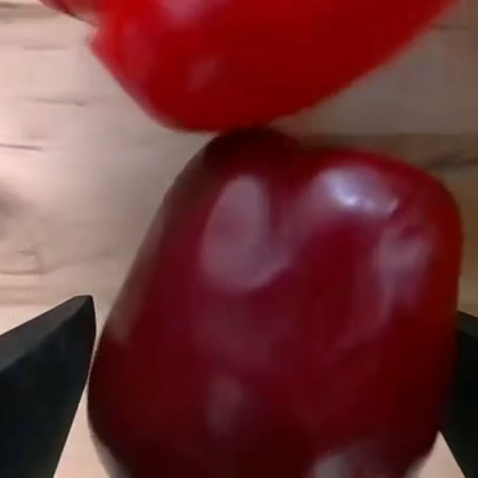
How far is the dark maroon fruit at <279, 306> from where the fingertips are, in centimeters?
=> 3.8 cm.
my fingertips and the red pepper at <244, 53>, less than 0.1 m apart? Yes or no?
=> Yes.
